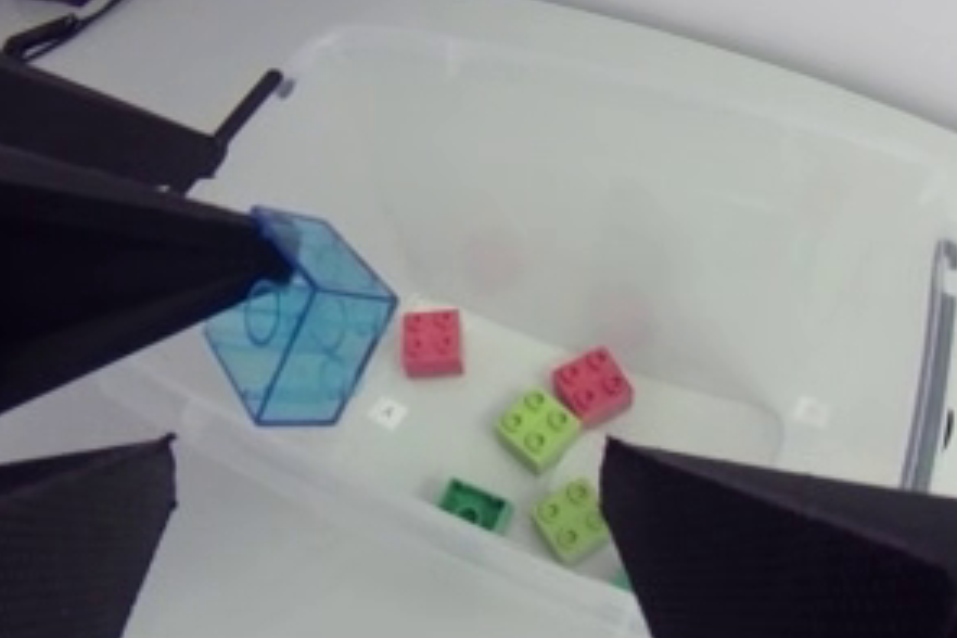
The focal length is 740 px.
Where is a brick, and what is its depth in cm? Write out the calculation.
Position in the image: (301, 323)
Edges: (259, 425), (336, 231)
Apparent size = √((336 - 259)² + (425 - 231)²) = 209 px
True size ≈ 4.2 cm
Depth = focal length × true size / apparent size = 740 × 4.2 / 209 = 14.9 cm
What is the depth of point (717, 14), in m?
0.516
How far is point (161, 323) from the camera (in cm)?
13.5
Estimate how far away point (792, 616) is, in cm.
5.9
